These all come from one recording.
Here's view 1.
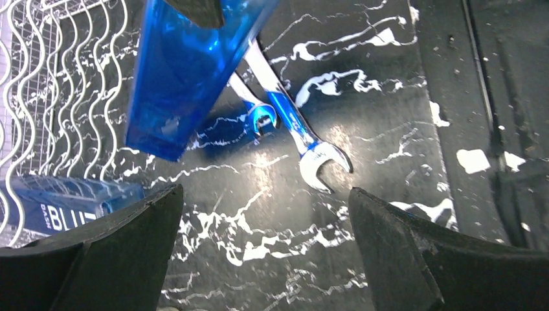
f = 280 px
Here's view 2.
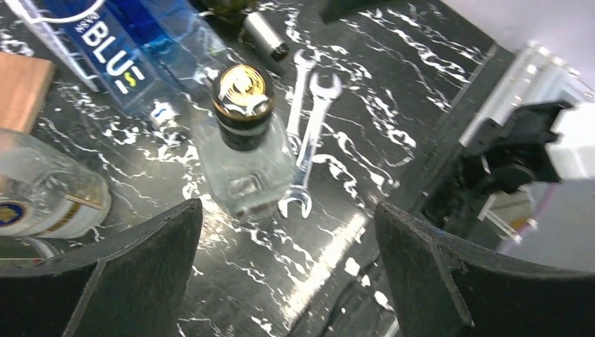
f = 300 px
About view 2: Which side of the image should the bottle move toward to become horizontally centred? right
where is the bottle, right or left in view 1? left
